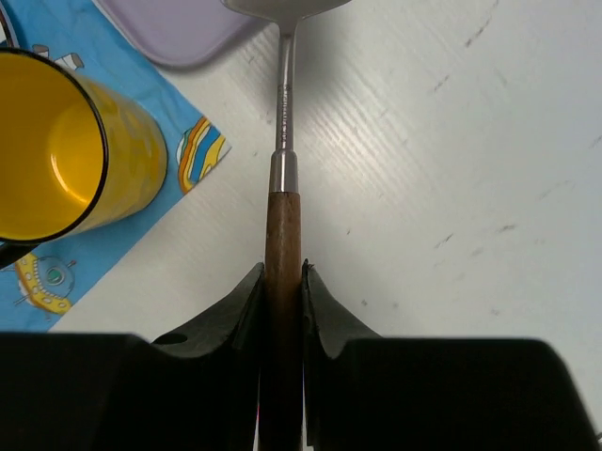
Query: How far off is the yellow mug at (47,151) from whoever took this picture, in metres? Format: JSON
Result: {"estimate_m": 0.237}
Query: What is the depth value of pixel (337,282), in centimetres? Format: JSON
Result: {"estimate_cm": 25.8}
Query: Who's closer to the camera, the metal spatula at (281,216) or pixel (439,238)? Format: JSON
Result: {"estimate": "metal spatula at (281,216)"}
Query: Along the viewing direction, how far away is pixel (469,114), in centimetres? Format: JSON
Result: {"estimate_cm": 23.8}
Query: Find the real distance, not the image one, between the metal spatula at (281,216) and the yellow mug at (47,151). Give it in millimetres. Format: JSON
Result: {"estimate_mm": 204}
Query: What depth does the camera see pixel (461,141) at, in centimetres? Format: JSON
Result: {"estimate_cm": 24.1}
